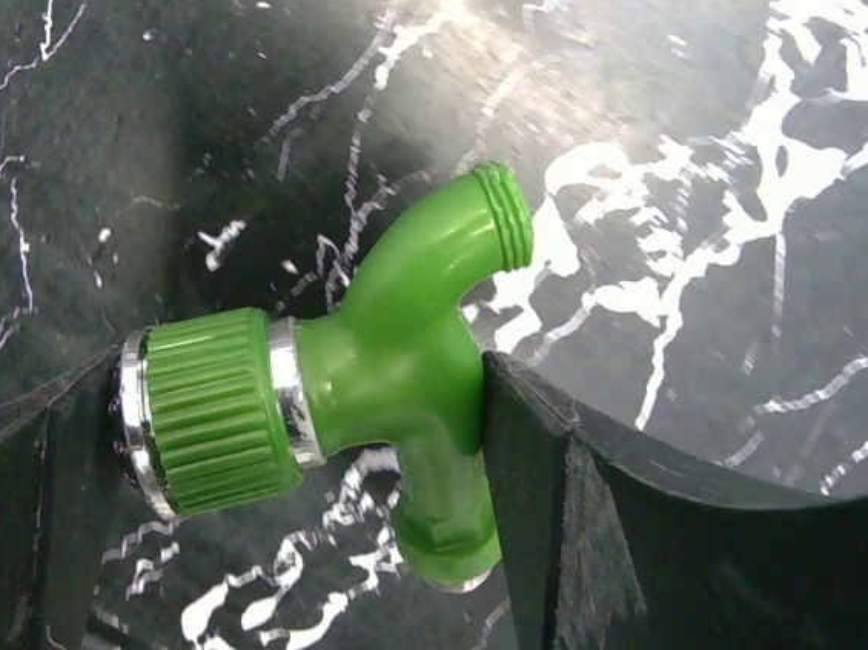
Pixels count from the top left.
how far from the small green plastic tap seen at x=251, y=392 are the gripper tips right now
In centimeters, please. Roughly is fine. Approx. 3 cm.
